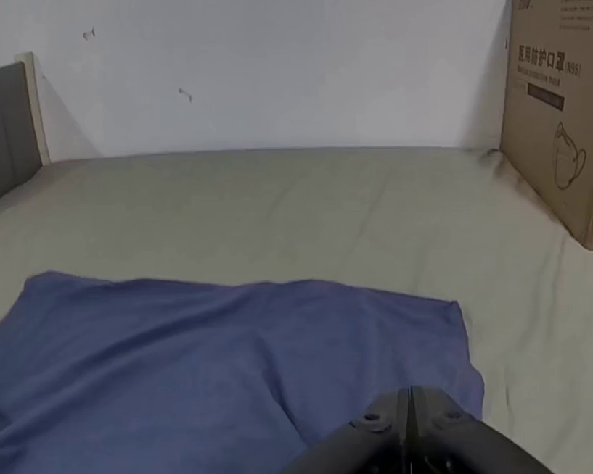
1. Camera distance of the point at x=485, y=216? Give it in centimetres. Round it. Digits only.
69
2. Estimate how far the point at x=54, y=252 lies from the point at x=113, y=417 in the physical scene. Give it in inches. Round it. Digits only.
18
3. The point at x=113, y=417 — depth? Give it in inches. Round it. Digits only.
15
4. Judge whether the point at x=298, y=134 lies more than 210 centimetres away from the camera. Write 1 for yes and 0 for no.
0
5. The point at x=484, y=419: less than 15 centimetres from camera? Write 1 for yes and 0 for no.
0
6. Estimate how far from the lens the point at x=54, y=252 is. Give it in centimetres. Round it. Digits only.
71
